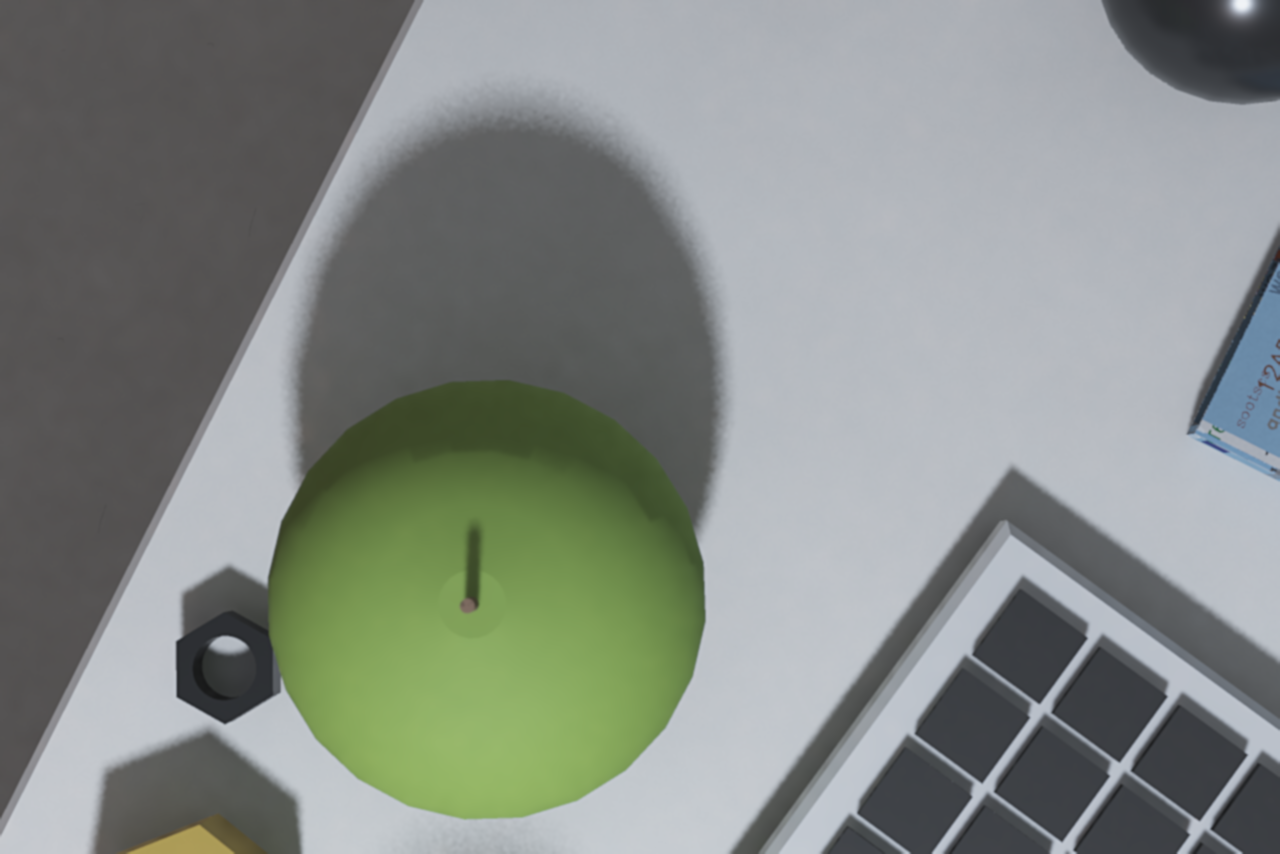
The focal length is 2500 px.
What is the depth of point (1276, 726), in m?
0.486
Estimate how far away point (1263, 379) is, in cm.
49.3
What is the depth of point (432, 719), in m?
0.432
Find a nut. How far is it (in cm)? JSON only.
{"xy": [196, 682], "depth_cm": 49.4}
